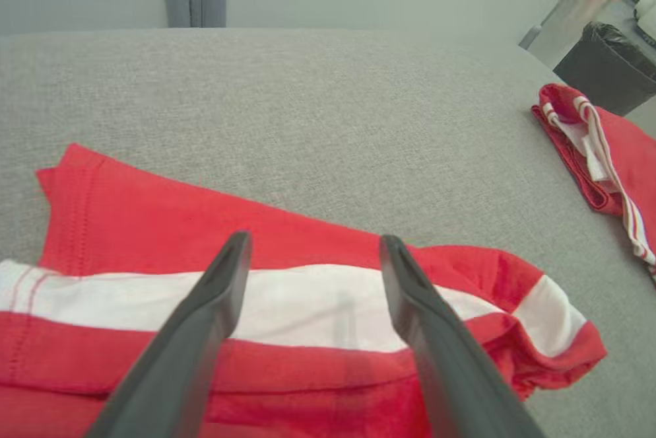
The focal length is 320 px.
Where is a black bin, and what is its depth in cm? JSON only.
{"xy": [605, 68], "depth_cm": 90.4}
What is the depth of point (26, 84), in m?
0.201
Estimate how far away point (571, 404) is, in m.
0.196
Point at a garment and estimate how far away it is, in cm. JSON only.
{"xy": [635, 172], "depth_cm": 30.7}
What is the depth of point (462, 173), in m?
0.261
